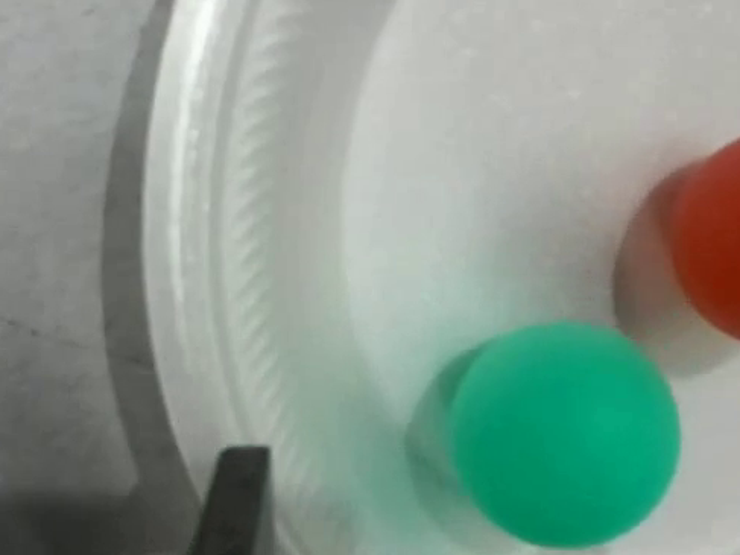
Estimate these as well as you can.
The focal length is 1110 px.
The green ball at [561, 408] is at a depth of 0.185 m.
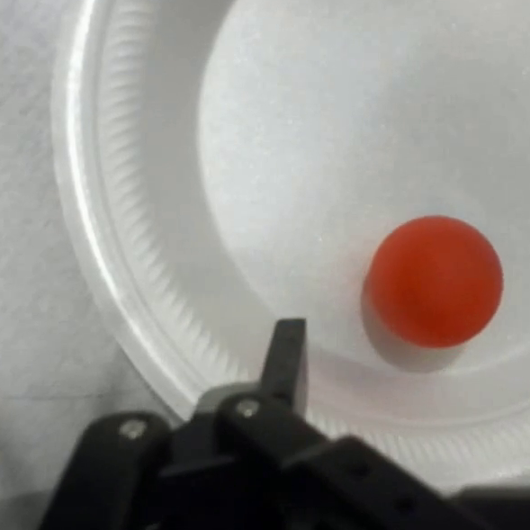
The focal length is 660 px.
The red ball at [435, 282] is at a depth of 0.185 m.
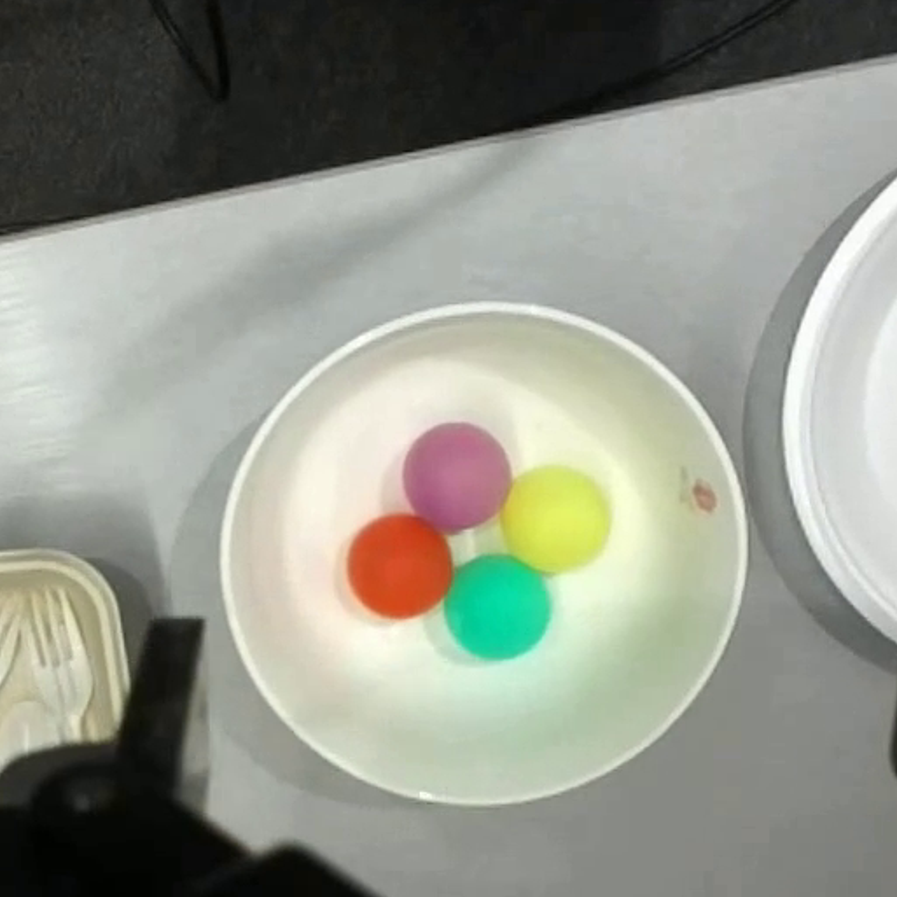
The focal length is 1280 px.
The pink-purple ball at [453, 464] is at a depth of 0.470 m.
